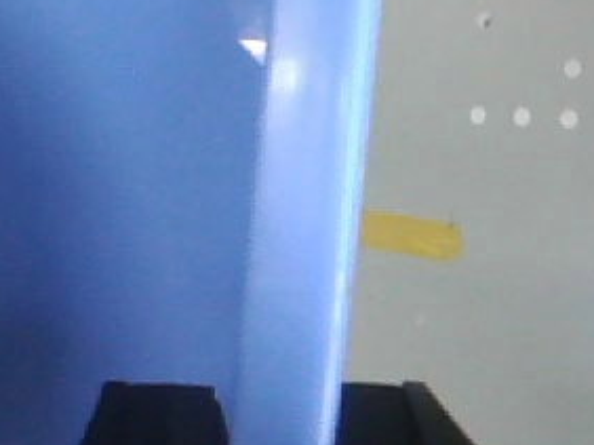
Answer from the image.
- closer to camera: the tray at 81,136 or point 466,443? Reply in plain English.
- Looking at the tray at 81,136 and point 466,443, the camera sits closer to point 466,443.
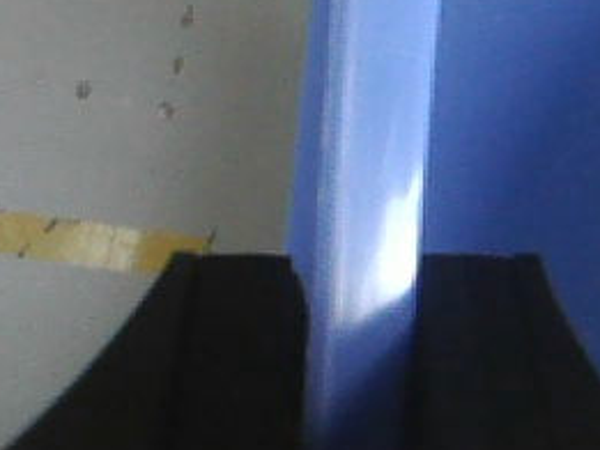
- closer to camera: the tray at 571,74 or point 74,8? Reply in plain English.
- Looking at the tray at 571,74 and point 74,8, the camera sits closer to the tray at 571,74.
